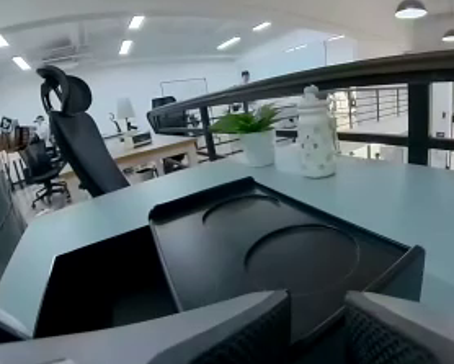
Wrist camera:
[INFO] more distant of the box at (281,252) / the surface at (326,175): the surface at (326,175)
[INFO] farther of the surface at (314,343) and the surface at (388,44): the surface at (388,44)
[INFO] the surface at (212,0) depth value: 2826 mm
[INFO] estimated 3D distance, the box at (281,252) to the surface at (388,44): 6425 mm
